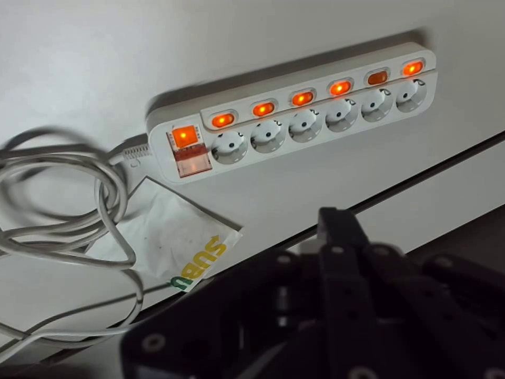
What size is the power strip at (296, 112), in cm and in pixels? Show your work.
Physical size ≈ 31.5 cm
Edges: (152, 150), (437, 75)
Apparent size = √((437 - 152)² + (150 - 75)²) = 295 px
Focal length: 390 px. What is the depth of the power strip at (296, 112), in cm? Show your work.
Depth = focal length × physical size / apparent size = 390 × 31.5 / 295 = 41.6 cm
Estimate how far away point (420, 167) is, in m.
0.560
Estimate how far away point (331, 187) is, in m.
0.528
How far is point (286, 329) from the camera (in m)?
0.123
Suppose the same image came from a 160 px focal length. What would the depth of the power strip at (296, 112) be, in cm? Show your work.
Depth = focal length × physical size / apparent size = 160 × 31.5 / 295 = 17.1 cm
